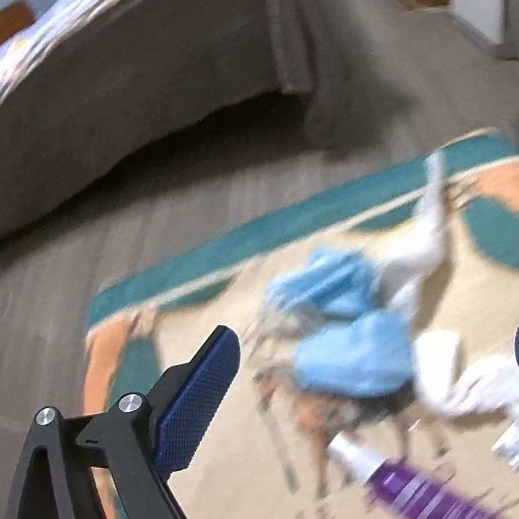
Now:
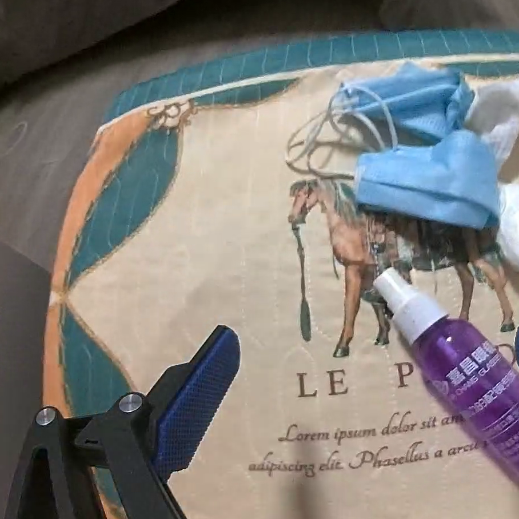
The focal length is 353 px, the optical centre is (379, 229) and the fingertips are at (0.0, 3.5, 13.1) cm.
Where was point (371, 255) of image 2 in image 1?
[327, 420]
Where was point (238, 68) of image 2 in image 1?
[184, 269]
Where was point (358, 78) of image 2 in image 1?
[281, 270]
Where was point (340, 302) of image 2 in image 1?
[313, 459]
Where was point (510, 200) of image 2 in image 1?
[421, 355]
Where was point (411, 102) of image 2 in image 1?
[326, 289]
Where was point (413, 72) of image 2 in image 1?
[322, 259]
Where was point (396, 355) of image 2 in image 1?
[359, 491]
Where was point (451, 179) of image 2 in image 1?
[364, 362]
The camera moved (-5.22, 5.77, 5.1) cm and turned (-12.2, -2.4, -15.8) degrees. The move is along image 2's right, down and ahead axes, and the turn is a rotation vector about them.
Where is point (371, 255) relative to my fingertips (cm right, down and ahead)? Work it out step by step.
Match in image 1: (327, 420)
Lens distortion: too large to triangulate
Estimated depth ≈ 19.1 cm
Right of the camera = (x - centre x) × depth / focal length = (371 - 379) × 19.1 / 353 = -0.4 cm
Down from the camera = (y - centre y) × depth / focal length = (255 - 229) × 19.1 / 353 = 1.4 cm
Offset = (right, down, depth) - fingertips = (-0.4, 1.4, 19.1) - (0.0, 3.5, 13.1) = (-0.4, -2.1, 6.0) cm
If I closed now, would that point be between the fingertips? no
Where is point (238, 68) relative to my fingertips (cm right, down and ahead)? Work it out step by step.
Match in image 1: (184, 269)
Lens distortion: too large to triangulate
Estimated depth ≈ 25.4 cm
Right of the camera ≈ -11.7 cm
Down from the camera ≈ -13.4 cm
Offset = (right, down, depth) - fingertips = (-11.7, -13.4, 25.4) - (0.0, 3.5, 13.1) = (-11.7, -16.9, 12.3) cm
If I closed now, would that point be between the fingertips? no
